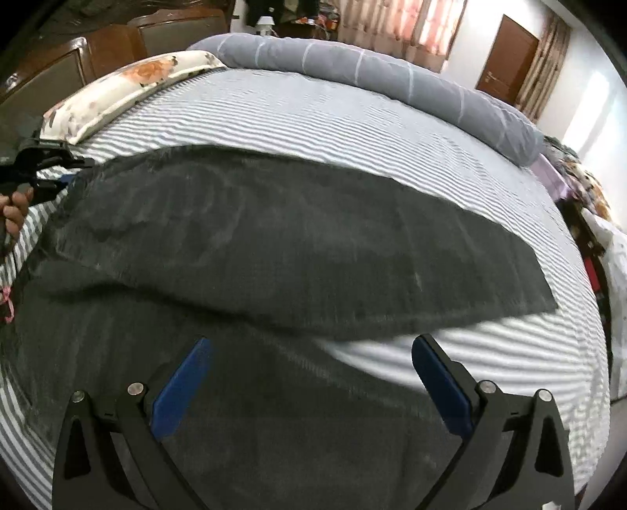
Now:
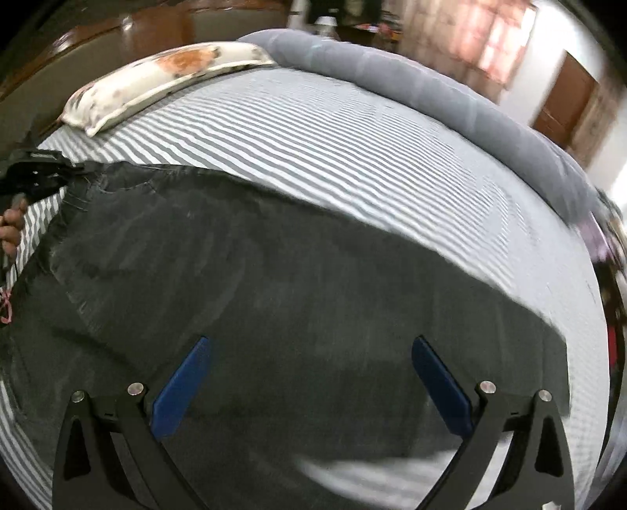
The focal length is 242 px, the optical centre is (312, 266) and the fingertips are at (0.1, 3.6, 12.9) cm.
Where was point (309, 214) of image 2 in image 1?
[285, 164]
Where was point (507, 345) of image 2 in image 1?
[473, 243]
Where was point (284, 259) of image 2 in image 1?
[274, 194]
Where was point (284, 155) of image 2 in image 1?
[255, 130]
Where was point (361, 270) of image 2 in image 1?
[335, 195]
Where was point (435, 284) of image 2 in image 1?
[397, 201]
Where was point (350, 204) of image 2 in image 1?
[315, 155]
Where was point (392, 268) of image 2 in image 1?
[358, 193]
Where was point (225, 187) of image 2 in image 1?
[214, 154]
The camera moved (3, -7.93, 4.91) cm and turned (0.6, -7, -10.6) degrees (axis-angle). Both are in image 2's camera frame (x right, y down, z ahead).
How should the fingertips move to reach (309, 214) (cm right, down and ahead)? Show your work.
In image 1: (285, 164)
Lens distortion: too large to triangulate
Estimated depth ≈ 26.1 cm
Right of the camera = (x - centre x) × depth / focal length = (309 - 312) × 26.1 / 242 = -0.3 cm
Down from the camera = (y - centre y) × depth / focal length = (214 - 266) × 26.1 / 242 = -5.6 cm
From the fingertips = (right, down, depth) - fingertips = (-0.3, -5.6, 26.1) - (0.1, 3.6, 12.9) = (-0.4, -9.2, 13.2) cm
Would closing now pinch that exact spot? no
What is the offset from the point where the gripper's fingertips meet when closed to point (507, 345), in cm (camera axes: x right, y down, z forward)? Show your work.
In image 1: (473, 243)
Lens distortion: too large to triangulate
Estimated depth ≈ 21.0 cm
Right of the camera ≈ 23.6 cm
Down from the camera ≈ 9.6 cm
From the fingertips = (right, down, depth) - fingertips = (23.6, 9.6, 21.0) - (0.1, 3.6, 12.9) = (23.5, 6.0, 8.1) cm
Would closing now pinch that exact spot? no
